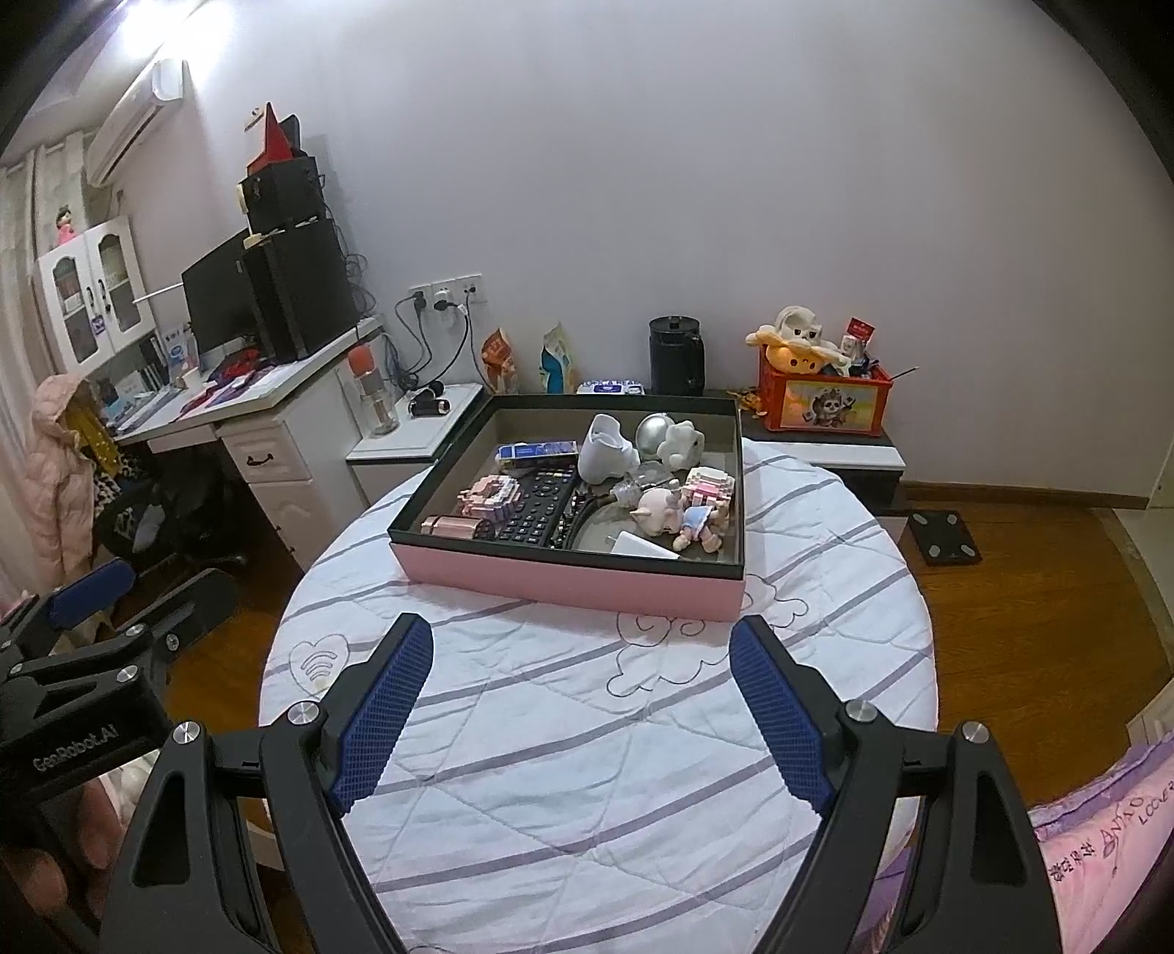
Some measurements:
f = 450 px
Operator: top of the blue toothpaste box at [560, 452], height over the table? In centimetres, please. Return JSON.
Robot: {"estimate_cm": 3.9}
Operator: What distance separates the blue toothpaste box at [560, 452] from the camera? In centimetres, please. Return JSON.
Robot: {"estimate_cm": 45.1}
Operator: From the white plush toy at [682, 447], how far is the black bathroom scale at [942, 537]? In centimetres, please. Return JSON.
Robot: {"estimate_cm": 134.2}
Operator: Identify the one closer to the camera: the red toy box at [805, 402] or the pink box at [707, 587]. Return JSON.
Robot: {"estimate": "pink box"}
